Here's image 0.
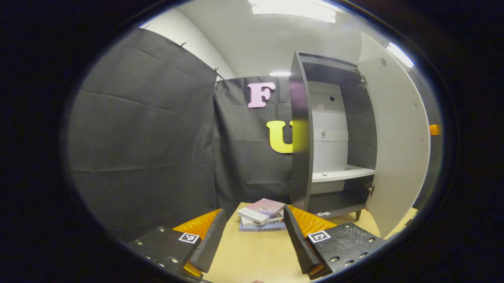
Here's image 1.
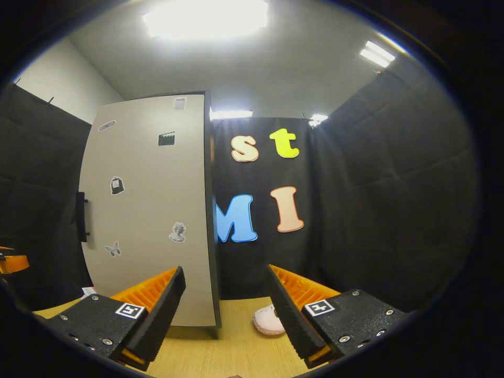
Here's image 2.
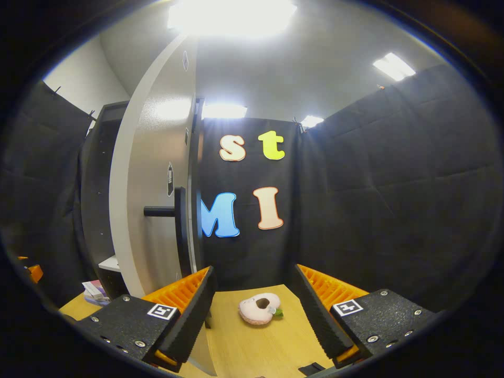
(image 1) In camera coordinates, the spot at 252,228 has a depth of 907 millimeters.
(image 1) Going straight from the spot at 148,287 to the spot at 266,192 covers 914 millimeters.
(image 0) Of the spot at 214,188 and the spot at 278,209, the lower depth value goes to the spot at 278,209.
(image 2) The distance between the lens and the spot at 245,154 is 1116 millimeters.
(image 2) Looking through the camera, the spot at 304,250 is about 942 millimeters away.
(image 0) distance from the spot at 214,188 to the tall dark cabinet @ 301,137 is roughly 925 millimeters
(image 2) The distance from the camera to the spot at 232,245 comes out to 913 millimeters.
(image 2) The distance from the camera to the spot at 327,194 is 909 millimeters.
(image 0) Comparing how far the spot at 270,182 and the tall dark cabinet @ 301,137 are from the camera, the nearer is the tall dark cabinet @ 301,137.
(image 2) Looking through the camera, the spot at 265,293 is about 561 millimeters away.
